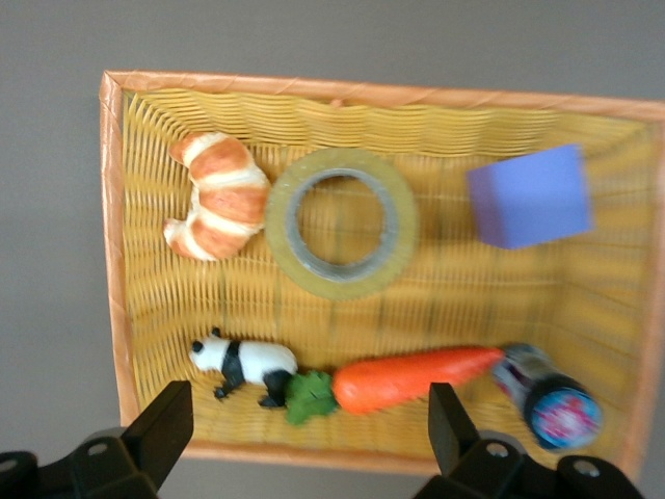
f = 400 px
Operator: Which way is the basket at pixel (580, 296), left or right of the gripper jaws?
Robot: right
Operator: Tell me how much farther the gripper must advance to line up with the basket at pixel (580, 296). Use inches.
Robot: approximately 6.6 in
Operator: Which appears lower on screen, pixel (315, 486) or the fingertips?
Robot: pixel (315, 486)
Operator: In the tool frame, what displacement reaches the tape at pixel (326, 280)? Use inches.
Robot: right 0.1 in, then up 1.2 in, then forward 5.6 in
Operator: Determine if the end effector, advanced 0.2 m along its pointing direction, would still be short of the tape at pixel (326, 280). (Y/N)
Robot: N
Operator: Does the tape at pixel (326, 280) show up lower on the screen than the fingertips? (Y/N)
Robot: N
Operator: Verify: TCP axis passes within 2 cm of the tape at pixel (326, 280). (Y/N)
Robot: N
